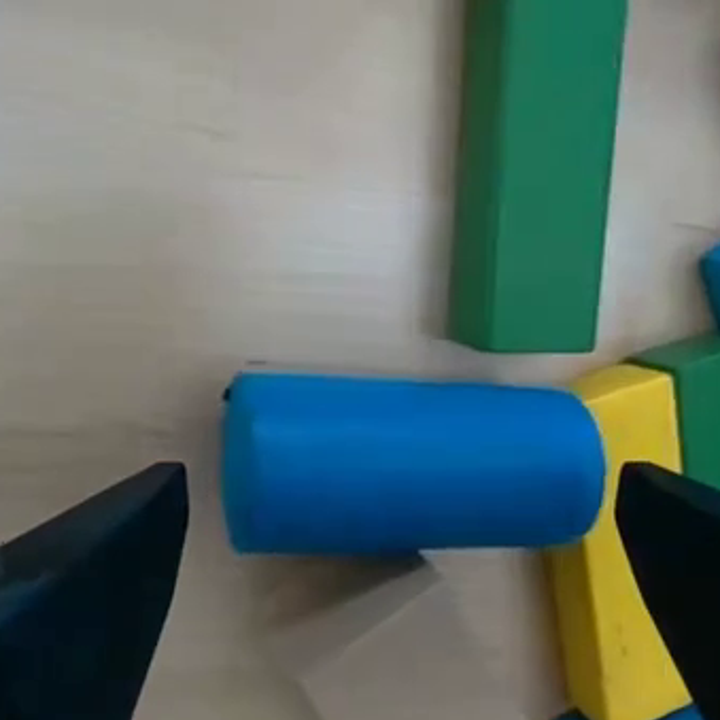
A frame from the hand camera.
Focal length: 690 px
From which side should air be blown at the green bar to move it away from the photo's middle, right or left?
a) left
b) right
a)
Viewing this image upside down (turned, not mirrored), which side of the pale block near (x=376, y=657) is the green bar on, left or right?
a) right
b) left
b)
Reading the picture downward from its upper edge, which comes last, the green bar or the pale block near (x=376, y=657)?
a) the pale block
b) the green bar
a)
